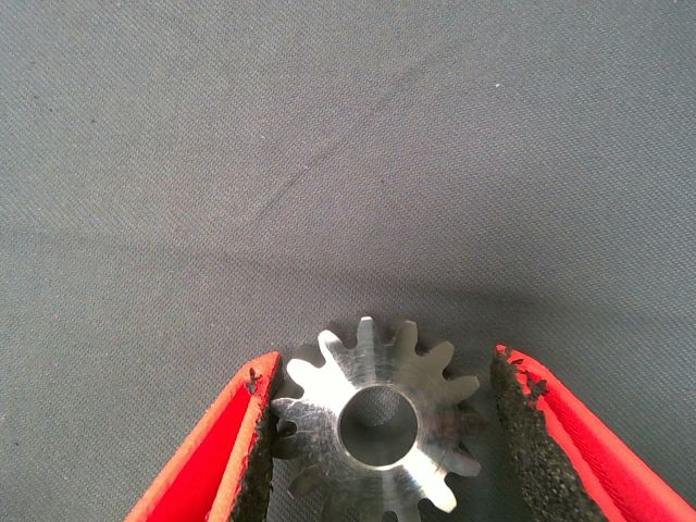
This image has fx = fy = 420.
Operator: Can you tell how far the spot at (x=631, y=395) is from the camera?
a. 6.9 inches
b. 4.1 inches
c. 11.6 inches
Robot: b. 4.1 inches
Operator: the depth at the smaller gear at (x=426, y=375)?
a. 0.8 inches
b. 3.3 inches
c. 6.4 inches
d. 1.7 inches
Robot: b. 3.3 inches
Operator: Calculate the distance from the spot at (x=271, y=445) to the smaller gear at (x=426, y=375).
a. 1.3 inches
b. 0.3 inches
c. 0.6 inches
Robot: a. 1.3 inches
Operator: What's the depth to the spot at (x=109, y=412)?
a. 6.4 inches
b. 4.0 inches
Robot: b. 4.0 inches
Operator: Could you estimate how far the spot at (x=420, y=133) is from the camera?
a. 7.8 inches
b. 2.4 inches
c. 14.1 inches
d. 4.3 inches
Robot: d. 4.3 inches
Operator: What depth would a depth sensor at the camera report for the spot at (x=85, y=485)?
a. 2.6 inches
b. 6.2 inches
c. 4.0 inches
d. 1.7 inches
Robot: c. 4.0 inches
